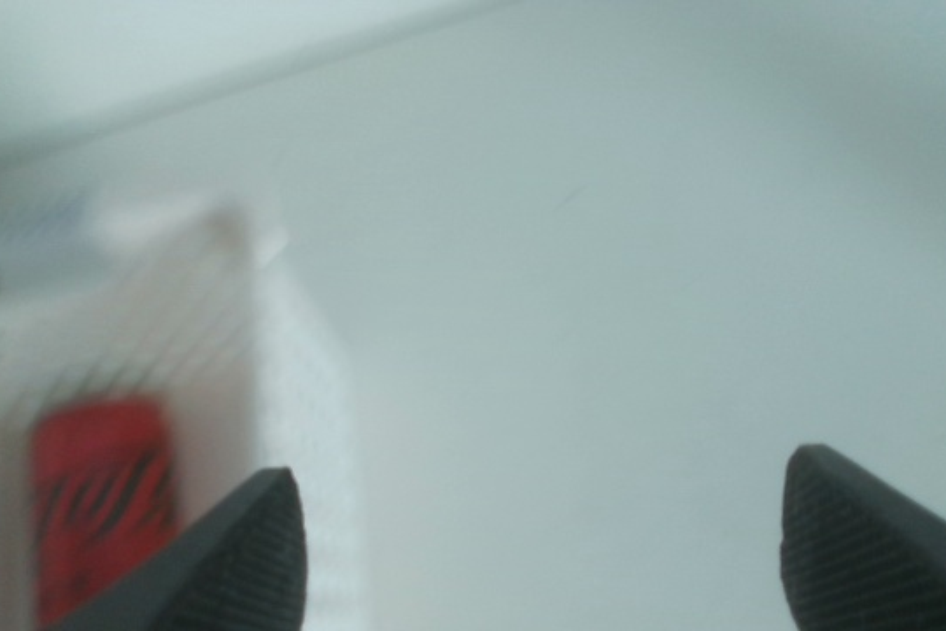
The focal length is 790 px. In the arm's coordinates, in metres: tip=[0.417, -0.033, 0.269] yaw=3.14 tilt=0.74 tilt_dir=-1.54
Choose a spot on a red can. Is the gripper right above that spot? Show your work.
Red can: at (98, 500)
Going straight down, the gripper lands at: (564, 592)
Gap right in the picture: about -0.196 m
Gap up in the picture: about 0.043 m
Picture right, in the arm's axes = (cos(yaw), sin(yaw)) = (cos(3.14), sin(3.14)) = (-1.000, 0.002)
Picture up, in the arm's axes = (-sin(yaw), cos(yaw)) = (-0.002, -1.000)
Move = gap right * picture right + gap up * picture up = -0.196 * (-1.000, 0.002) + 0.043 * (-0.002, -1.000) = (0.196, -0.043) m
Goal = tip + move = (0.417, -0.033) + (0.196, -0.043) = (0.613, -0.076) m
Distance to move = sqrt(0.196^2 + (-0.043)^2) = 0.201 m
Lined up (within 0.02 m)? 0.201 >= 0.02, so no
